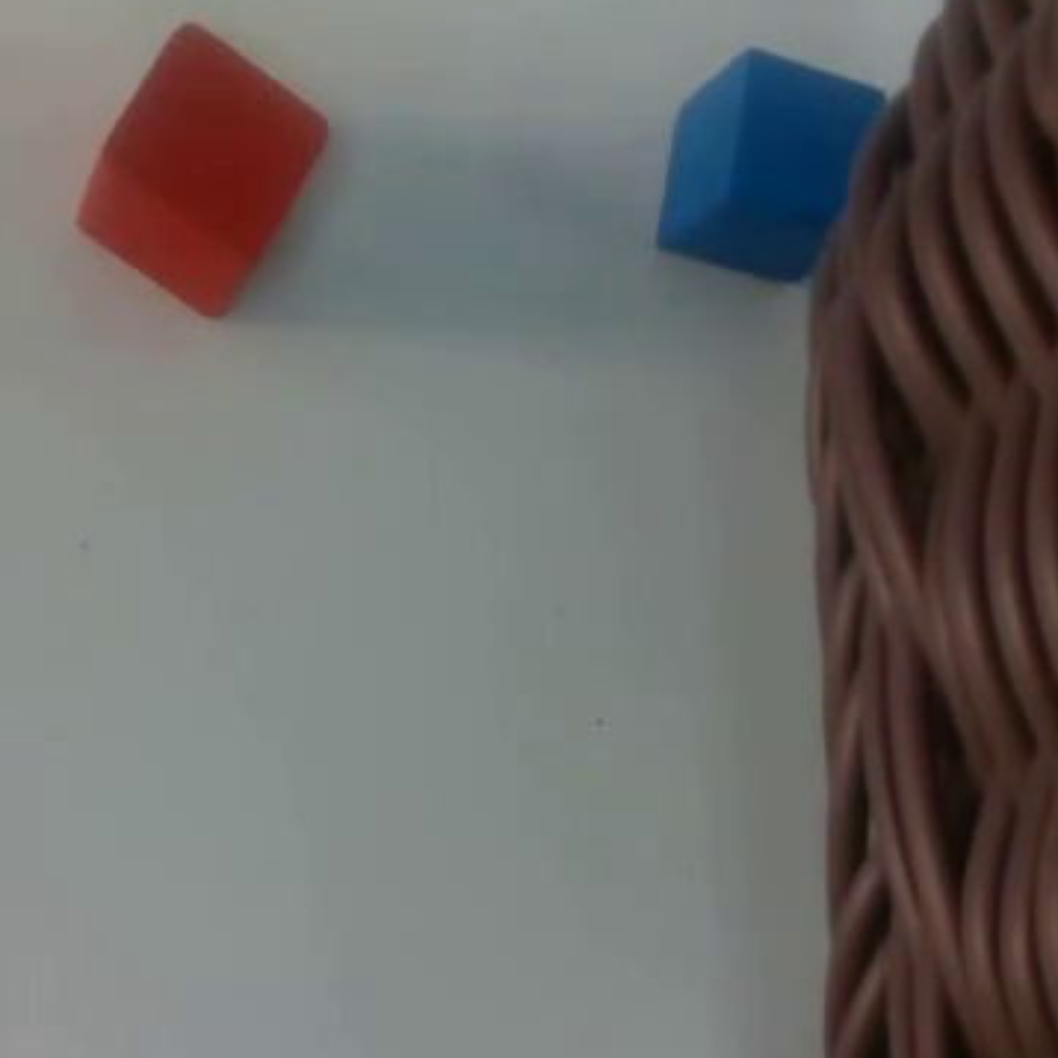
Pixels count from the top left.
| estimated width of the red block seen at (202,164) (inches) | 1.2 |
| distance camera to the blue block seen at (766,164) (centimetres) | 32.5 |
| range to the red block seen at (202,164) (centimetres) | 29.0 |
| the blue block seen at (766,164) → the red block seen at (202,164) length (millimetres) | 104 |
